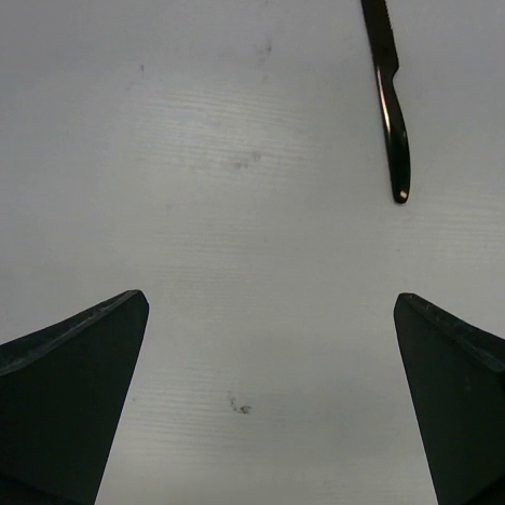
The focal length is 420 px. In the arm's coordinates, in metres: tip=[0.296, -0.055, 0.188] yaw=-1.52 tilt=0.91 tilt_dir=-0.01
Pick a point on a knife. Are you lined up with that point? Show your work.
Knife: at (374, 11)
Where the gripper would land if it went straight down: (262, 279)
Error right in the image: about 0.082 m
Error up in the image: about 0.202 m
Image right, in the arm's axes = (cos(yaw), sin(yaw)) = (cos(-1.52), sin(-1.52)) = (0.051, -0.999)
Image up, in the arm's axes = (-sin(yaw), cos(yaw)) = (0.999, 0.051)
Move = error right * image right + error up * image up = 0.082 * (0.051, -0.999) + 0.202 * (0.999, 0.051) = (0.206, -0.072) m
Goal = tip + move = (0.296, -0.055) + (0.206, -0.072) = (0.502, -0.127) m
Distance to move = sqrt(0.206^2 + (-0.072)^2) = 0.218 m
Lined up (within 0.02 m)? 0.218 >= 0.02, so no
